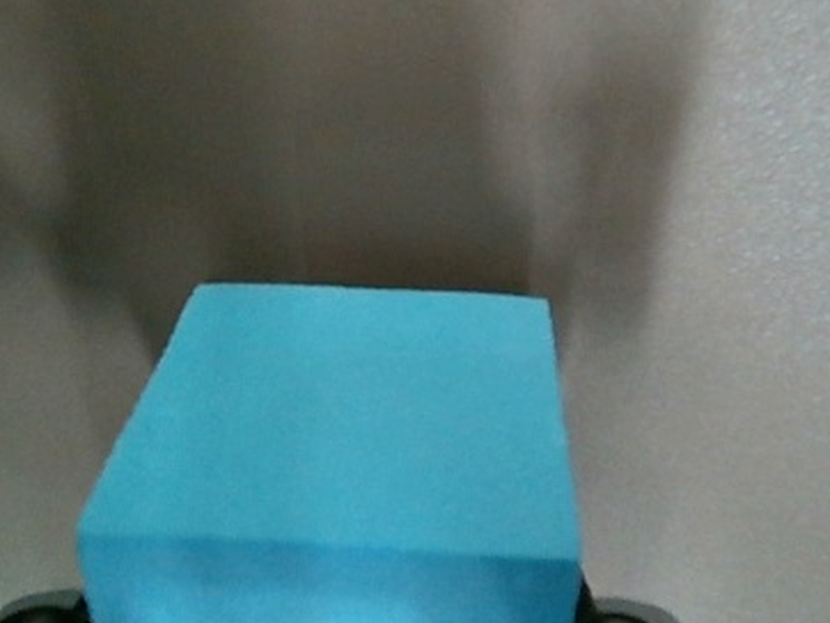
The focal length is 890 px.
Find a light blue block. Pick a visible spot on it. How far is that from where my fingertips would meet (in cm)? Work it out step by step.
Where the fingertips would meet: pixel (357, 574), depth: about 16.4 cm
Light blue block: pixel (331, 532), depth: about 10.6 cm
Ahead = object depth - fingertip depth = 10.6 - 16.4 = -5.8 cm
Right of the fingertips: about 0.1 cm
Down from the fingertips: about -2.7 cm
Straight-line distance = sqrt(ahead^2 + right^2 + down^2) = sqrt((-5.8)^2 + 0.1^2 + (-2.7)^2) = 6.4 cm
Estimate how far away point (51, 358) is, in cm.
18.5
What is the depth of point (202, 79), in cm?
14.9
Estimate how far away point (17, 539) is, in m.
0.22
